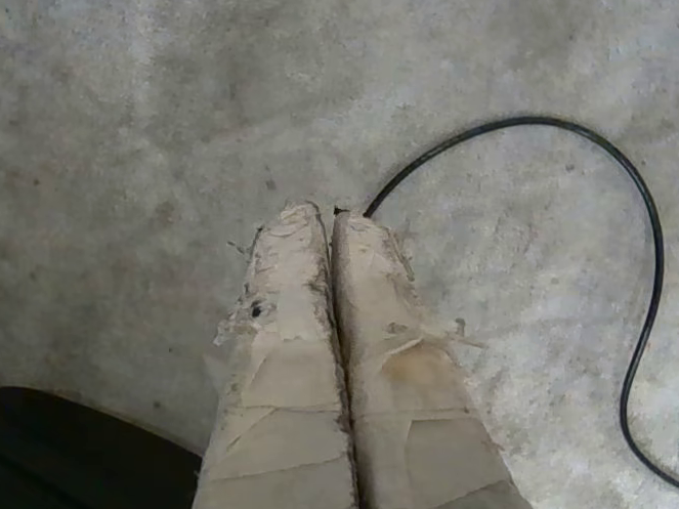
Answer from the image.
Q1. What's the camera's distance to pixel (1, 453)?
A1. 32.2 cm, roughly.

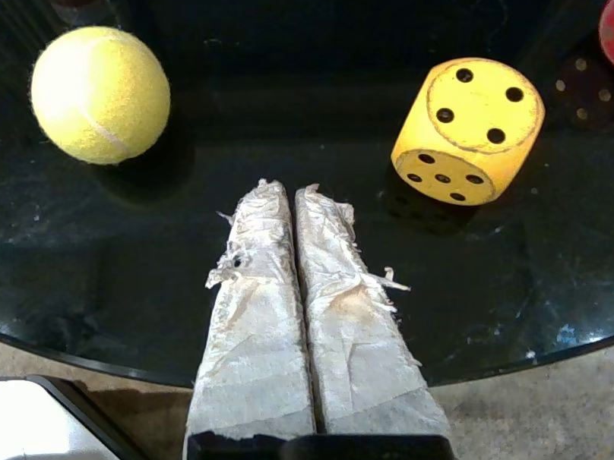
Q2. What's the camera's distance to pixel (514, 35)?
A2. 27.4 cm, roughly.

